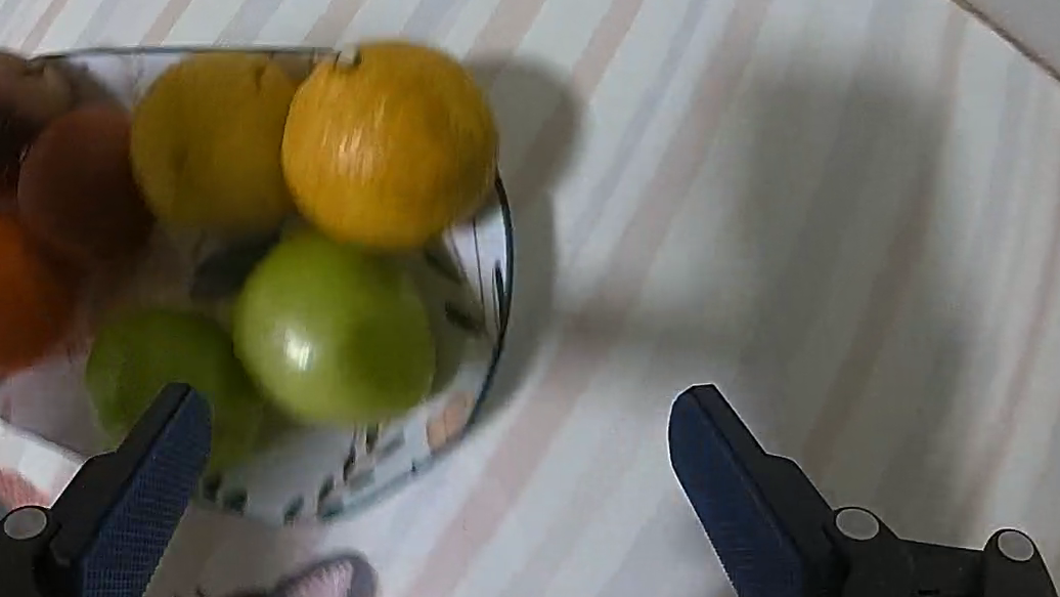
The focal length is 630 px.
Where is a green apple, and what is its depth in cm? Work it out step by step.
Pixel: (330, 329)
Edges: (237, 303), (434, 368)
Apparent size = sqrt((434 - 237)^2 + (368 - 303)^2) = 207 px
Actual size: about 5.8 cm
Distance = focal length * actual size / apparent size = 630 * 5.8 / 207 = 17.7 cm
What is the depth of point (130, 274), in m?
0.229
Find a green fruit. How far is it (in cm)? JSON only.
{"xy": [143, 352], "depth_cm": 16.8}
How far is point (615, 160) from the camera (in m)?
0.218
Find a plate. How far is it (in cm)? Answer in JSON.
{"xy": [308, 472], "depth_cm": 19.2}
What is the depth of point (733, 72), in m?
0.218
